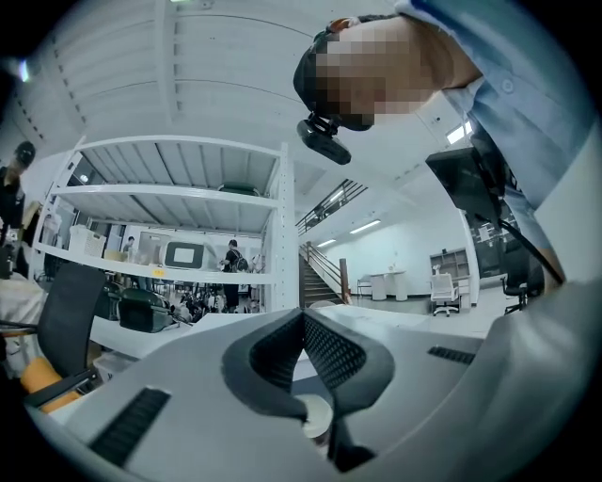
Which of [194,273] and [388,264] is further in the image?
[388,264]

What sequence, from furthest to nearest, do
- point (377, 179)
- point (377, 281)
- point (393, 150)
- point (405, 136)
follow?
point (377, 281)
point (377, 179)
point (393, 150)
point (405, 136)

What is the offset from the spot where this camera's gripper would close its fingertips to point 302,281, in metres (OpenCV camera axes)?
(0.018, 0.923, 3.173)

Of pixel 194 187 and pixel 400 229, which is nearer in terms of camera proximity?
pixel 194 187

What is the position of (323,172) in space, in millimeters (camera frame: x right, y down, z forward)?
(679, -2126, 4140)

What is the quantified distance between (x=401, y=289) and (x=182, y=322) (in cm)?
412.1

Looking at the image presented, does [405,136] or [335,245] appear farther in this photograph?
[335,245]

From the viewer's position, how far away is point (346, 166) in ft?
6.69

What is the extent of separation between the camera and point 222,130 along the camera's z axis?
1434 millimetres

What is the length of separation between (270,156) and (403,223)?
3957 millimetres

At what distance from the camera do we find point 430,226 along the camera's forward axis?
2757 mm

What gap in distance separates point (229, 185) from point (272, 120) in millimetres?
1264

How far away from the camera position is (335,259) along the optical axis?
570.3 centimetres

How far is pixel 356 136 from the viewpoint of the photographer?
1658 millimetres

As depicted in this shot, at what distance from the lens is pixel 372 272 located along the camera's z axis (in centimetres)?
413.5

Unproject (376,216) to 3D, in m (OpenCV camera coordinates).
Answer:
(2.325, -0.738, 4.043)

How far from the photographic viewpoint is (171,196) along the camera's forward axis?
1.848ft

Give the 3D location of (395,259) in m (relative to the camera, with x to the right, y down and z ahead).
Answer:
(2.644, 0.520, 3.540)

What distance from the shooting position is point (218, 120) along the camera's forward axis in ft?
4.25

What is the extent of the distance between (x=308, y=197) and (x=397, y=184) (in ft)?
11.16

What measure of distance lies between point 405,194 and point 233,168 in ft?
11.24

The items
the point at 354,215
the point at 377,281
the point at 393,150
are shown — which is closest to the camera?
the point at 393,150

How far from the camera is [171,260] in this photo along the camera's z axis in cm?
62.2

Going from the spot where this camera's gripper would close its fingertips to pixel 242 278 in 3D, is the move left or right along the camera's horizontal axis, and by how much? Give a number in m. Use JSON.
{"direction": "left", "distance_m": 0.278}

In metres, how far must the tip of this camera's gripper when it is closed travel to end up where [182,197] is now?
0.83

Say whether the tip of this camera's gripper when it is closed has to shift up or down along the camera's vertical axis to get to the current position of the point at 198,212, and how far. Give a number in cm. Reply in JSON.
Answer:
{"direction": "up", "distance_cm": 24.8}

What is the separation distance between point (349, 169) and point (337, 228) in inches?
124.47
